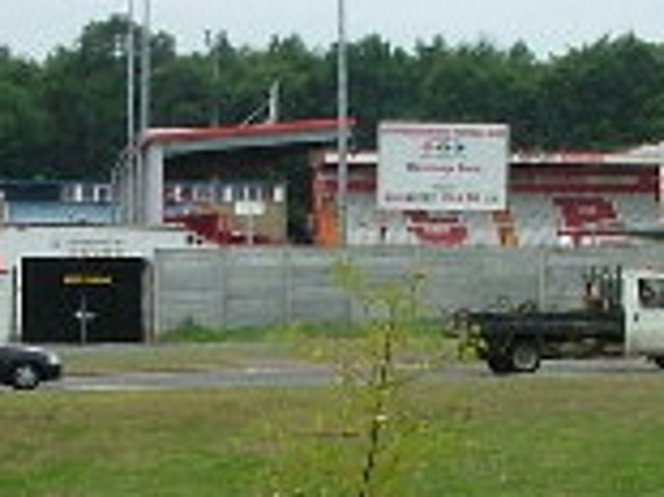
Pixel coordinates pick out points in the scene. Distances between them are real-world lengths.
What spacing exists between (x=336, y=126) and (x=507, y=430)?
46946 mm

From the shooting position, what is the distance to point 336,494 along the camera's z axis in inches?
135

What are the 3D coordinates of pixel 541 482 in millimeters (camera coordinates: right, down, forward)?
(2192, 2436, 24933)

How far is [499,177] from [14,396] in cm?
3658

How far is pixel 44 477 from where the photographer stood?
2673 centimetres

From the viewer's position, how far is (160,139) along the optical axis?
256 feet

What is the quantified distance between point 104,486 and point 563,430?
5.81m

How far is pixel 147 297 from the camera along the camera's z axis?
62.1m

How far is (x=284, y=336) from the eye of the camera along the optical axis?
402 cm

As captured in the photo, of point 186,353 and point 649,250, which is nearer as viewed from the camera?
point 186,353

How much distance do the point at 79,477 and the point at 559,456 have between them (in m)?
5.35

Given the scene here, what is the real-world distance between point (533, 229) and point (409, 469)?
73705mm

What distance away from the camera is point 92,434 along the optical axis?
29283 millimetres

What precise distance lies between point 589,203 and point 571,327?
36590mm

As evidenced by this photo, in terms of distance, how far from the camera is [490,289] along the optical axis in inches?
2421

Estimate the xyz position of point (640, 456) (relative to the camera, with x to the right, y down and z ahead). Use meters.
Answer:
(3.43, 2.31, 26.56)

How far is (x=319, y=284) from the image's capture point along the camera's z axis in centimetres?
6093

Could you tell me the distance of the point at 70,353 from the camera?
54.2m

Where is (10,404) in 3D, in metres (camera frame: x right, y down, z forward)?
(-4.31, 2.10, 32.14)

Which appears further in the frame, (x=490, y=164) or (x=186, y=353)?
(x=490, y=164)
